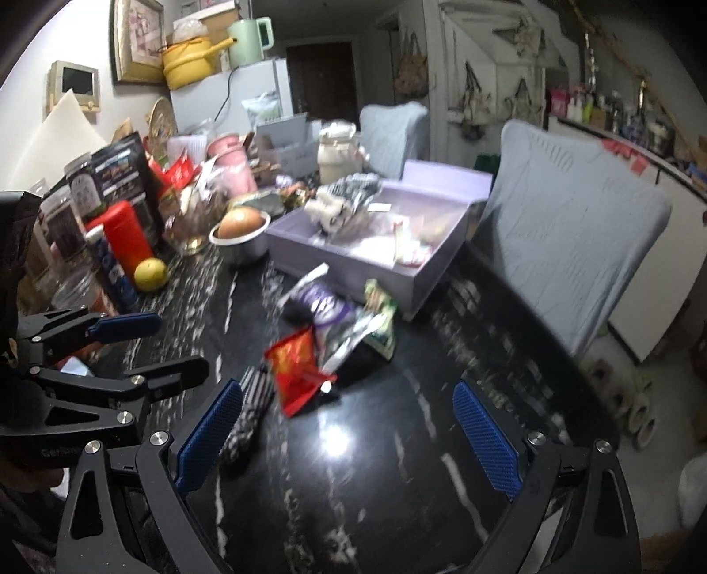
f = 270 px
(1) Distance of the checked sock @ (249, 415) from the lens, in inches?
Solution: About 7.8 in from the camera.
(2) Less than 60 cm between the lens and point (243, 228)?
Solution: Yes.
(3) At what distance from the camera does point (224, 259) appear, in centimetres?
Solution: It's about 38.4 cm away.
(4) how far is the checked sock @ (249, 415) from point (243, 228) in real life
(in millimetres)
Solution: It's about 256 mm.
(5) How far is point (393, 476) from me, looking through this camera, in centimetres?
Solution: Its depth is about 16.7 cm.
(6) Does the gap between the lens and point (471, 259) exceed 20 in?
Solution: No.
